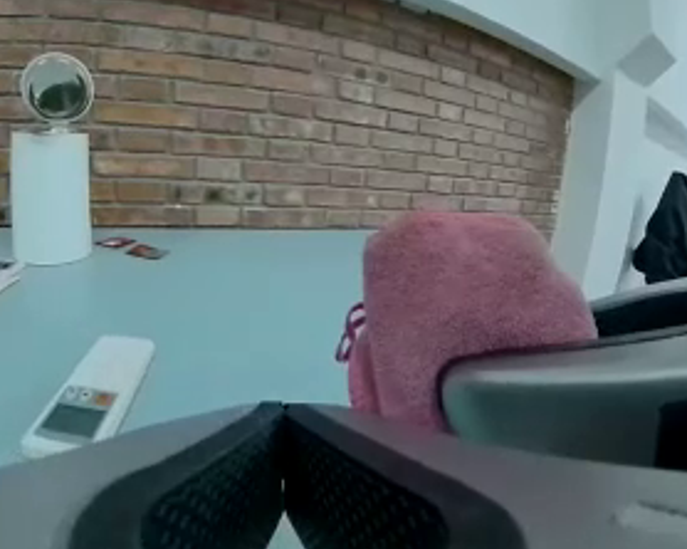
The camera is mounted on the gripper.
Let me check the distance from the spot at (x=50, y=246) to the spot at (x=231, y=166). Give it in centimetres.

Just about 45.8 centimetres.

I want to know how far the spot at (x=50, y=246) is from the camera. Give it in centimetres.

48.2 centimetres.

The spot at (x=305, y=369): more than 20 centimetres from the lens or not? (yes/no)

Yes

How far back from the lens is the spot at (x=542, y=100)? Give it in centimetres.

Estimated at 131.9 centimetres.

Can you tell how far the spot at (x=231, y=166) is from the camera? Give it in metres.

0.831 metres or so.

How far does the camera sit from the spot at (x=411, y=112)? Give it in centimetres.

103.5 centimetres from the camera.

